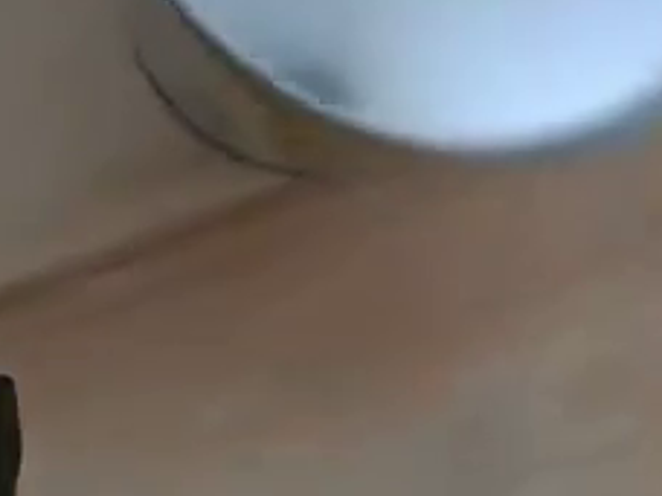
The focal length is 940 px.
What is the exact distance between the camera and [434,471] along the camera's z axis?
17.8cm

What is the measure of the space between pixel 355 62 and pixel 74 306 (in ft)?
0.319

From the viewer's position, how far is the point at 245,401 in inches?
6.72

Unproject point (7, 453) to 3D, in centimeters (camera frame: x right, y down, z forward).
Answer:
(-3.6, 2.3, 10.1)

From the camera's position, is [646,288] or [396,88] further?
[646,288]

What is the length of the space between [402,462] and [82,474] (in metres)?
0.059

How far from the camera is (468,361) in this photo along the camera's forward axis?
0.178 meters

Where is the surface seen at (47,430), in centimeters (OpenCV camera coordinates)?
(-5.1, 3.3, 16.4)

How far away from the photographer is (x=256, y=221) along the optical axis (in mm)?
168

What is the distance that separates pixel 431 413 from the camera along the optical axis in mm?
177

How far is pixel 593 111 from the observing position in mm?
87

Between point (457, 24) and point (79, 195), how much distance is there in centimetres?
9.6

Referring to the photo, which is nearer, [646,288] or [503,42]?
[503,42]

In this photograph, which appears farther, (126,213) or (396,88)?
(126,213)

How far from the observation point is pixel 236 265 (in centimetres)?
16.8

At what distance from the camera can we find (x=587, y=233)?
0.181 meters

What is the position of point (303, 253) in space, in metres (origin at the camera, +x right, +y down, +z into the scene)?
(-0.005, 0.001, 0.170)

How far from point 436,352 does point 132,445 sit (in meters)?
0.059

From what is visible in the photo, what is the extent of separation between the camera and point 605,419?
0.605ft

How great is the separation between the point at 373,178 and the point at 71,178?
5.4cm

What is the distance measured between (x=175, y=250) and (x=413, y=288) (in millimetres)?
44
